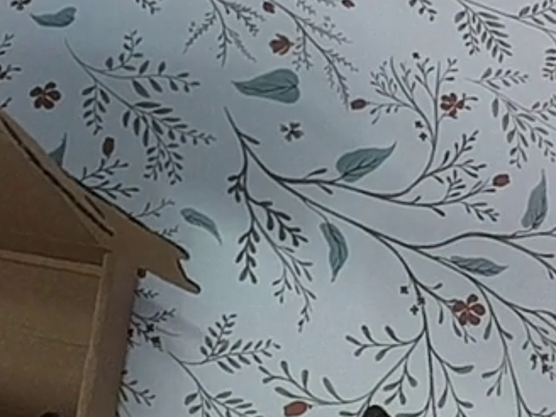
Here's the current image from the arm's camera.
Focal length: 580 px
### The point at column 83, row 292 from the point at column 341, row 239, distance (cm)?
approx. 12.5 centimeters

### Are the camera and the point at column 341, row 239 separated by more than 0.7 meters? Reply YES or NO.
NO

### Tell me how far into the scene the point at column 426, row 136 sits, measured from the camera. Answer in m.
approx. 0.290 meters

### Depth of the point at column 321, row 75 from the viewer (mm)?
approx. 296 millimeters

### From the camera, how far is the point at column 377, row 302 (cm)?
approx. 27.0 centimeters

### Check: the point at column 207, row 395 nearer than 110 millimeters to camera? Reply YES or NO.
NO

